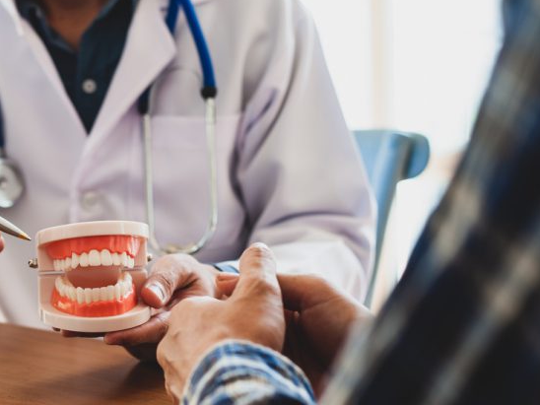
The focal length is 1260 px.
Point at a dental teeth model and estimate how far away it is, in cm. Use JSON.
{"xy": [93, 276], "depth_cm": 96.5}
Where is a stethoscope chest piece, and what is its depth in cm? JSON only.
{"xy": [2, 181], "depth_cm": 135.6}
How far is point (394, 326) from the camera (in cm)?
58.9
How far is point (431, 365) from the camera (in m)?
0.58
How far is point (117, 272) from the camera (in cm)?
96.6
